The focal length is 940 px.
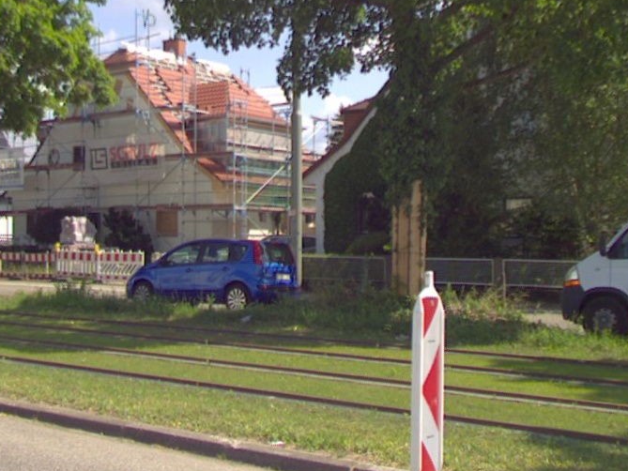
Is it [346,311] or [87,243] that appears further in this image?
[87,243]

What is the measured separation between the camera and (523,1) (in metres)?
14.6

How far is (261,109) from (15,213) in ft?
42.6

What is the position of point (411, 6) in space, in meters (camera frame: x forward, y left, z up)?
(15.07, -1.50, 3.53)

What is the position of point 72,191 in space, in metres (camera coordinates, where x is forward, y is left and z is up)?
(41.51, 11.00, 1.91)

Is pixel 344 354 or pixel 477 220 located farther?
pixel 477 220

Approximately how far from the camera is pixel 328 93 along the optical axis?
64.7 ft

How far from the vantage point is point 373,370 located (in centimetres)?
1124

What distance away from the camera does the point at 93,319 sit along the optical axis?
57.6 ft

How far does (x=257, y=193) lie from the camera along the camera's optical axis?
36.7 m

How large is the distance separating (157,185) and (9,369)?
2846 centimetres

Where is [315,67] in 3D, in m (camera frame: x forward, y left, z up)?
(18.74, 0.01, 3.27)

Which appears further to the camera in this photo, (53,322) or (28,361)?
(53,322)

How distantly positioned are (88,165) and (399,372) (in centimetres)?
3107

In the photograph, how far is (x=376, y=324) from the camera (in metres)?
15.1

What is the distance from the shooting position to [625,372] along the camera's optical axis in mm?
11472

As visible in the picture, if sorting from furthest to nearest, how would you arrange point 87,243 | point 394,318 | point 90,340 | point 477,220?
point 87,243 > point 477,220 > point 394,318 > point 90,340

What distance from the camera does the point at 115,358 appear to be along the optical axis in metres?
11.9

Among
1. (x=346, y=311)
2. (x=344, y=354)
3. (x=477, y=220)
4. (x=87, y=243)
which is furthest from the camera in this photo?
(x=87, y=243)

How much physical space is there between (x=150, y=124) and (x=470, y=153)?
16.4 metres

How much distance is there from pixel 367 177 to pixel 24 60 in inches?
485

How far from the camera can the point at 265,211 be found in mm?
37221

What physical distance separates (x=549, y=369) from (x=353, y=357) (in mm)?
2328
